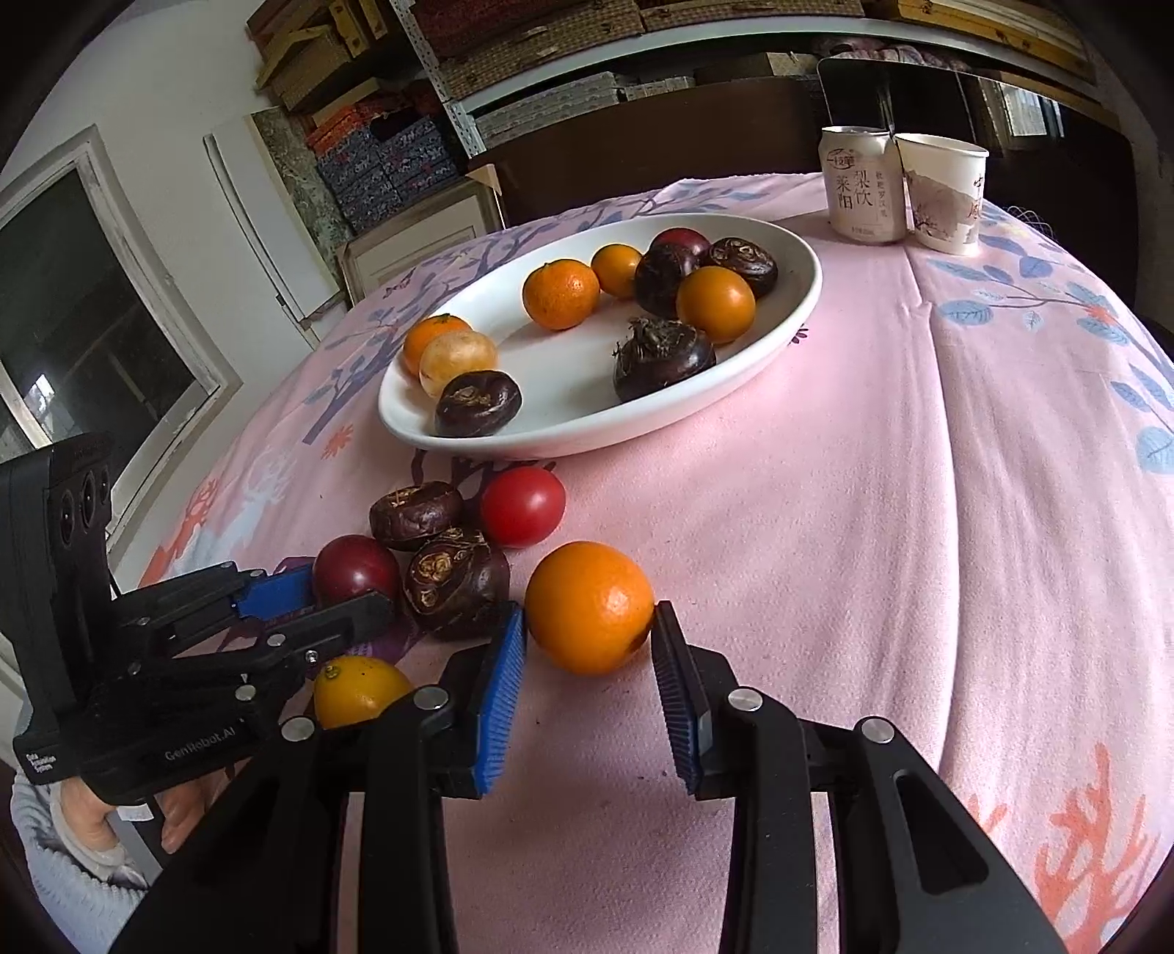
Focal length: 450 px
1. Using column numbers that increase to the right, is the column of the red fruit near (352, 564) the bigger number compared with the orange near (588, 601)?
No.
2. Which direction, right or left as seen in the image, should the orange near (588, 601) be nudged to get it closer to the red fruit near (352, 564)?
Left.
